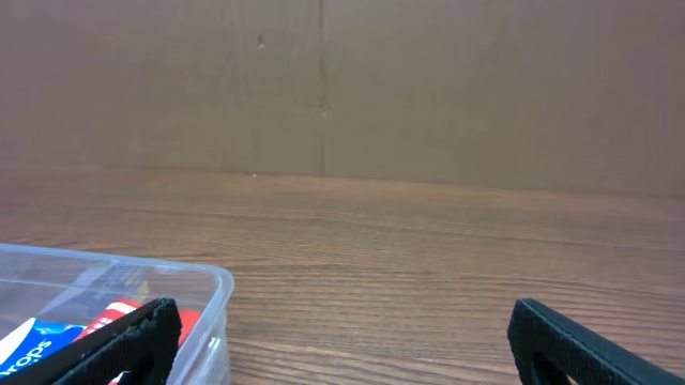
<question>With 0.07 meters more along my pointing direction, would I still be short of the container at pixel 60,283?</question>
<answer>Yes.</answer>
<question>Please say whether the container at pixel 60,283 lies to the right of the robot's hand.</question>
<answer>No.</answer>
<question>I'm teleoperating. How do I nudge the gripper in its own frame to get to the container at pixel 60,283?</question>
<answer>Left: 0.229 meters, then down: 0.115 meters, then forward: 0.151 meters.</answer>
